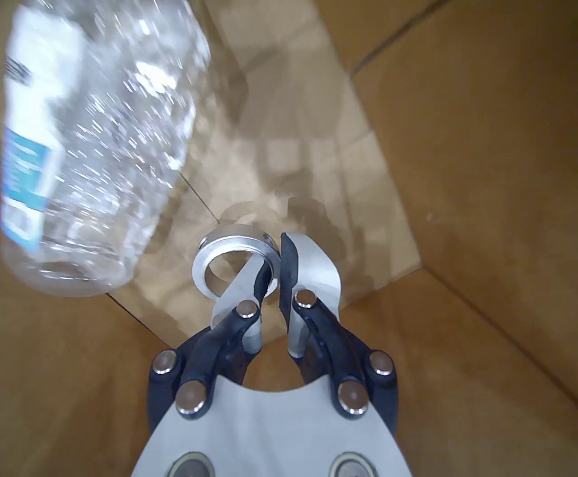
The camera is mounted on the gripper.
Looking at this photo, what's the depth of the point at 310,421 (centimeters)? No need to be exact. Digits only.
6
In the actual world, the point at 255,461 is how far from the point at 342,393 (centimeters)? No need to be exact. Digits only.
3
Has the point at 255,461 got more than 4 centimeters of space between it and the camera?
Yes.
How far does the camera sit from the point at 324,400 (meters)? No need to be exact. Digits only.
0.06
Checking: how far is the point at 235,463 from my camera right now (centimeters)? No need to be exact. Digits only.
5
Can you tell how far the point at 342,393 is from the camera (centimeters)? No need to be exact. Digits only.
6
